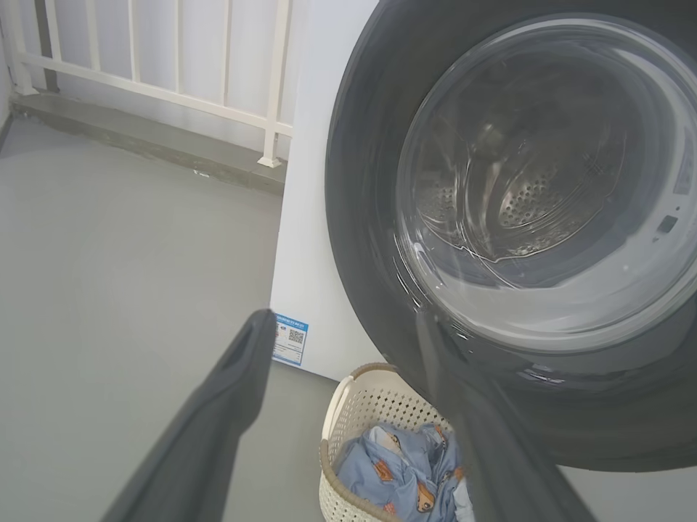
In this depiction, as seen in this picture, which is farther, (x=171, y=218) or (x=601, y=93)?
(x=171, y=218)

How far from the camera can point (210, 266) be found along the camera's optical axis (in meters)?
0.90

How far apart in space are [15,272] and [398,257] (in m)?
0.82

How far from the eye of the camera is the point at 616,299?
481 millimetres

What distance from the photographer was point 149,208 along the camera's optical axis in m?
1.07

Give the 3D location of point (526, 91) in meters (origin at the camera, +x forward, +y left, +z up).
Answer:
(0.403, -0.203, 0.194)

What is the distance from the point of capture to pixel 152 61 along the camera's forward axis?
123.9 cm

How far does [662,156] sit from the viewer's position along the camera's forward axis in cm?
39.4

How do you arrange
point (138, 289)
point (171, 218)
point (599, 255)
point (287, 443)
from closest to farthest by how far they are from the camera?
1. point (599, 255)
2. point (287, 443)
3. point (138, 289)
4. point (171, 218)

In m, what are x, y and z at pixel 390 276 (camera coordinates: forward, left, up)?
(0.504, -0.056, -0.022)

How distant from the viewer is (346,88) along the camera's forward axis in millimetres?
386

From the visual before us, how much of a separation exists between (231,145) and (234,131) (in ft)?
0.18

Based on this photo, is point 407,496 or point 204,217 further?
point 204,217

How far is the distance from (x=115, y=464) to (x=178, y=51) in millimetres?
1233

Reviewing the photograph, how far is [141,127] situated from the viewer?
1.36 metres

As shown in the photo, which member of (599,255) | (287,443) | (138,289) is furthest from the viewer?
(138,289)

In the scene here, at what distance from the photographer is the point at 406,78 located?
15.02 inches

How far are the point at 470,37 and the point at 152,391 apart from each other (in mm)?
678

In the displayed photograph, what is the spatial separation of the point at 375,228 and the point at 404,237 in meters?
0.05

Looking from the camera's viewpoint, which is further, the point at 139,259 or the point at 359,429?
the point at 139,259

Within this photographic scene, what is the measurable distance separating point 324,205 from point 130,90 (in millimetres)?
1239

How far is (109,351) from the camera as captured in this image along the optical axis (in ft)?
2.13

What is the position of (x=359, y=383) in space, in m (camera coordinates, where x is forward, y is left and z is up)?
(0.571, -0.015, -0.193)
